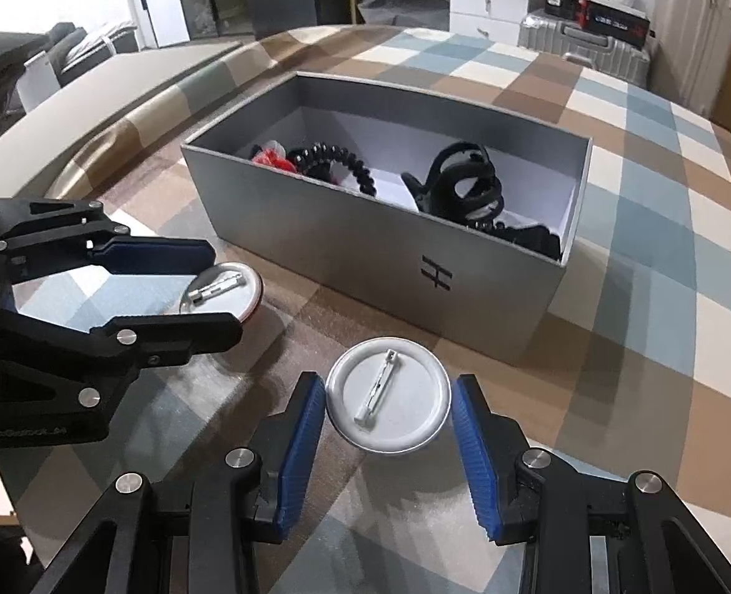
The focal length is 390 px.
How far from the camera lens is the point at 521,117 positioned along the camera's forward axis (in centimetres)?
16.2

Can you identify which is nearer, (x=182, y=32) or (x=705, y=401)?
(x=705, y=401)

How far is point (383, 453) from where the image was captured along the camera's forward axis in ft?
0.381

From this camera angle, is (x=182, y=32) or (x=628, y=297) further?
(x=182, y=32)

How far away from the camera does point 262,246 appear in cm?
19.2

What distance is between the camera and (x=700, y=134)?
28.4cm

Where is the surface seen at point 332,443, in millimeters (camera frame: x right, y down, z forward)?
(-13, 56, 141)

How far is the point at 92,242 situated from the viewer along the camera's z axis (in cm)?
14.2

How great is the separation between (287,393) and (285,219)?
0.074m

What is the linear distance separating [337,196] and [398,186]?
10.4cm

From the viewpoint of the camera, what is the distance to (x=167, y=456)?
13.9 centimetres

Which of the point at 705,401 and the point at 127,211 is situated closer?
the point at 705,401

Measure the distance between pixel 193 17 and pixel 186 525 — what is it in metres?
3.062

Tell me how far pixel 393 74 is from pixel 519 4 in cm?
129.9

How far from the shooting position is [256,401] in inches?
6.04

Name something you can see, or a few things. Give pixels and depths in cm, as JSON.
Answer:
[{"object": "white badge", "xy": [388, 404], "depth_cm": 12.2}]

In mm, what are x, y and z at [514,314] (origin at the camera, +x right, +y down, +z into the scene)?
(53, 6, 129)

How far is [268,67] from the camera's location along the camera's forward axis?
0.375m
